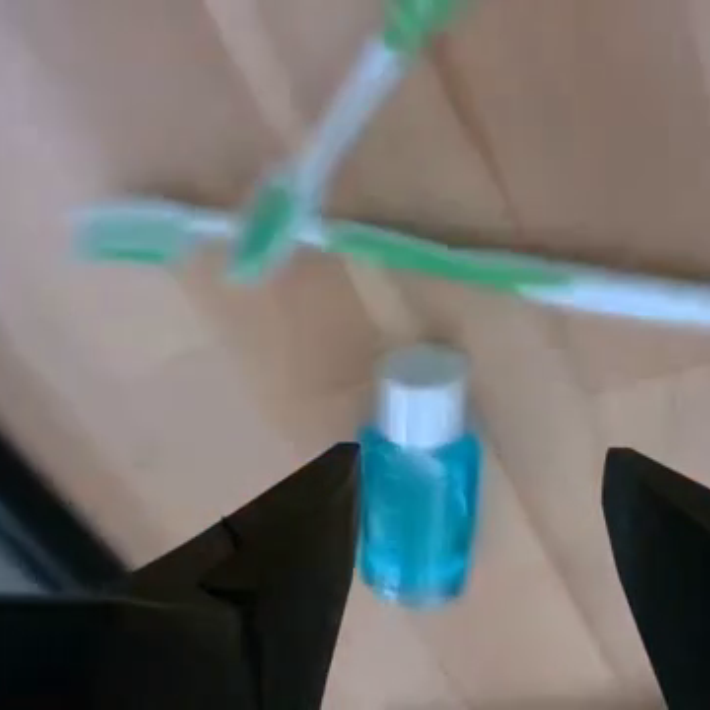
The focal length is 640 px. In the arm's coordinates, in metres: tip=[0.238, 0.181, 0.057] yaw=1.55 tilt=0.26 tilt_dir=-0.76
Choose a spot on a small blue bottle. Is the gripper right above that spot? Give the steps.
Small blue bottle: at (419, 442)
Spot straight below the gripper: (505, 311)
Error right in the image ~ -0.017 m
Error up in the image ~ -0.025 m
Image right, in the arm's axes = (cos(yaw), sin(yaw)) = (cos(1.55), sin(1.55)) = (0.021, 1.000)
Image up, in the arm's axes = (-sin(yaw), cos(yaw)) = (-1.000, 0.021)
Move = error right * image right + error up * image up = -0.017 * (0.021, 1.000) + (-0.025) * (-1.000, 0.021) = (0.025, -0.018) m
Goal = tip + move = (0.238, 0.181) + (0.025, -0.018) = (0.263, 0.163) m
Distance to move = sqrt(0.025**2 + (-0.018)**2) = 0.031 m
Lined up (within 0.02 m)? 0.031 >= 0.02, so no
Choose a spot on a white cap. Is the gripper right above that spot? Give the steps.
White cap: at (423, 373)
Spot straight below the gripper: (505, 311)
Error right in the image ~ -0.019 m
Error up in the image ~ -0.012 m
Image right, in the arm's axes = (cos(yaw), sin(yaw)) = (cos(1.55), sin(1.55)) = (0.021, 1.000)
Image up, in the arm's axes = (-sin(yaw), cos(yaw)) = (-1.000, 0.021)
Move = error right * image right + error up * image up = -0.019 * (0.021, 1.000) + (-0.012) * (-1.000, 0.021) = (0.012, -0.019) m
Goal = tip + move = (0.238, 0.181) + (0.012, -0.019) = (0.250, 0.162) m
Distance to move = sqrt(0.012**2 + (-0.019)**2) = 0.022 m
Lined up (within 0.02 m)? 0.022 >= 0.02, so no
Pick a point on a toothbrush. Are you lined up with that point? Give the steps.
Toothbrush: at (137, 229)
Spot straight below the gripper: (505, 311)
Error right in the image ~ -0.094 m
Error up in the image ~ 0.018 m
Image right, in the arm's axes = (cos(yaw), sin(yaw)) = (cos(1.55), sin(1.55)) = (0.021, 1.000)
Image up, in the arm's axes = (-sin(yaw), cos(yaw)) = (-1.000, 0.021)
Move = error right * image right + error up * image up = -0.094 * (0.021, 1.000) + 0.018 * (-1.000, 0.021) = (-0.020, -0.094) m
Goal = tip + move = (0.238, 0.181) + (-0.020, -0.094) = (0.218, 0.087) m
Distance to move = sqrt((-0.020)**2 + (-0.094)**2) = 0.096 m
Lined up (within 0.02 m)? 0.096 >= 0.02, so no
